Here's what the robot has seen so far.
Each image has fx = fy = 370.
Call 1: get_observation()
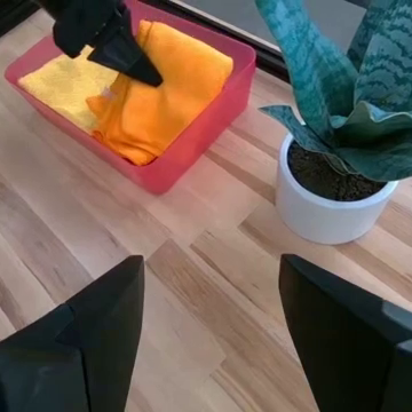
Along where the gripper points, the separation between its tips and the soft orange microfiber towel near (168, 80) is 29.6 centimeters.
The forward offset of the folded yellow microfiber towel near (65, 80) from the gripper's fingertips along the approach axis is 40.9 centimeters.
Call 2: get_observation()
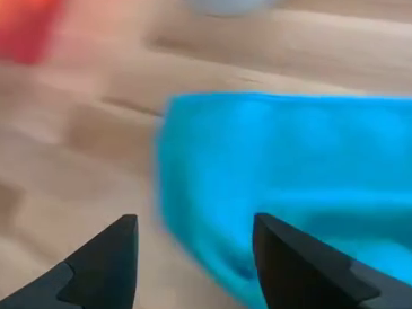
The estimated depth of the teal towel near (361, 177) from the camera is 20.1 centimeters.
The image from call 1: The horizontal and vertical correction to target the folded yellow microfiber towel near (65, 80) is 16.3 centimeters left and 4.1 centimeters up.
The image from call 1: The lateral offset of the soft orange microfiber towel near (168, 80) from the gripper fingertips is 2.5 centimeters left.
